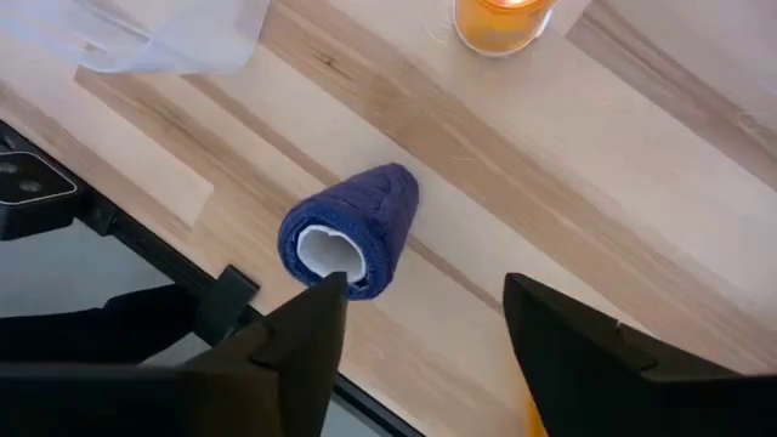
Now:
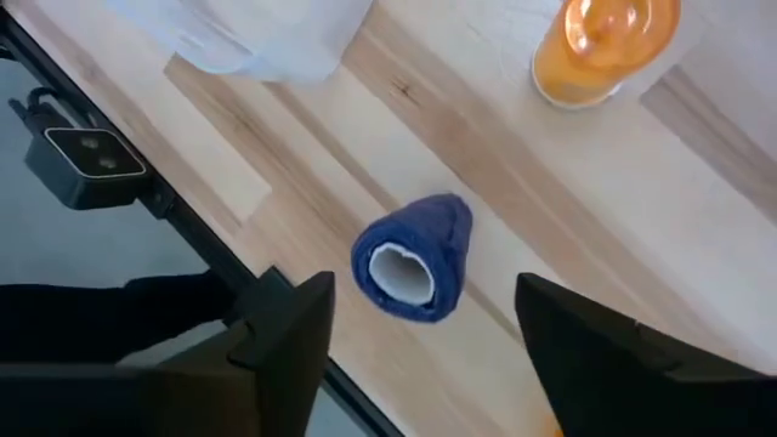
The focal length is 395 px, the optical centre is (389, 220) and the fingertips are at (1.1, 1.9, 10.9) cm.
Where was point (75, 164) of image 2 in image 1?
out of view
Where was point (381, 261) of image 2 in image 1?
[308, 244]
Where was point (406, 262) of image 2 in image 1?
[333, 242]
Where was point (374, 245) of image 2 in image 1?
[298, 228]
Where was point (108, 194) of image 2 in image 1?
[39, 219]
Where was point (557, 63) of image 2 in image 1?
[478, 12]
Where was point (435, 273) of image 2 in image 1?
[364, 249]
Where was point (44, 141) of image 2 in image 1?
out of view
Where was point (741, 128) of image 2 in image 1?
[668, 52]
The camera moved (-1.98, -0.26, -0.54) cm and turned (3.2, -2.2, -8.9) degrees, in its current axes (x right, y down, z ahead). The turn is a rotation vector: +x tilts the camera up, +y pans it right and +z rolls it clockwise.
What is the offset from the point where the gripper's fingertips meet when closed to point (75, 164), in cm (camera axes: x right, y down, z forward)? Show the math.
Match in image 1: out of view, so can't triangulate
Estimated depth ≈ 22.4 cm
Right of the camera ≈ -18.0 cm
Down from the camera ≈ -3.2 cm
From the fingertips = (right, down, depth) - fingertips = (-18.0, -3.2, 22.4) - (1.1, 1.9, 10.9) = (-19.1, -5.1, 11.5) cm
Would closing now pinch that exact spot? no
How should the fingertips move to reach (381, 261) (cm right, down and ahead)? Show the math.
Match in image 1: (308, 244)
Lens distortion: small
Without the rotation = (308, 244) rotated by (-3.2, 2.2, 8.9) degrees = (319, 254)
Shift in x = 319 - 381 = -62 px
Pixels from centre = 319 - 389 = -70 px
Depth = (focal length * move right - pixels from centre * move ahead) / shift = (395 * (-1.98) - (-70) * (-0.54)) / (-62) = (-782.1 - 37.8) / (-62) = -819.9 / (-62) = 13.2 cm
Right of the camera = (x - centre x) * depth / focal length = (381 - 389) * 13.2 / 395 = -0.3 cm
Down from the camera = (y - centre y) * depth / focal length = (261 - 220) * 13.2 / 395 = 1.4 cm
From the fingertips = (right, down, depth) - fingertips = (-0.3, 1.4, 13.2) - (1.1, 1.9, 10.9) = (-1.4, -0.5, 2.3) cm
Would closing now pinch that exact spot? no
